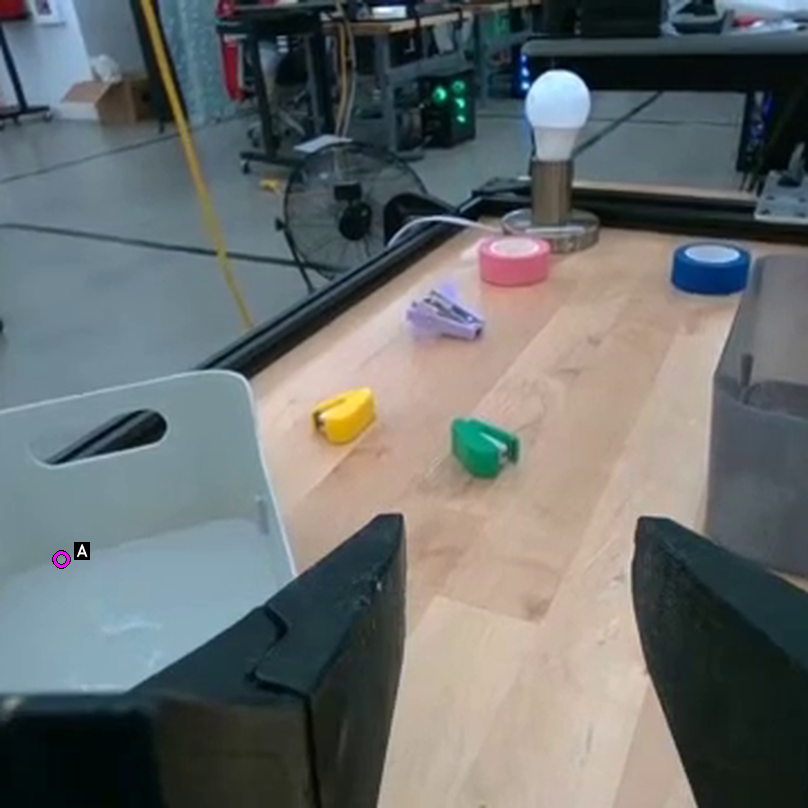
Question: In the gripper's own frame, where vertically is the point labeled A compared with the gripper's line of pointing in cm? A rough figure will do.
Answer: down by 12

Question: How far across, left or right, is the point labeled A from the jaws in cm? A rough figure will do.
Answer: left by 19

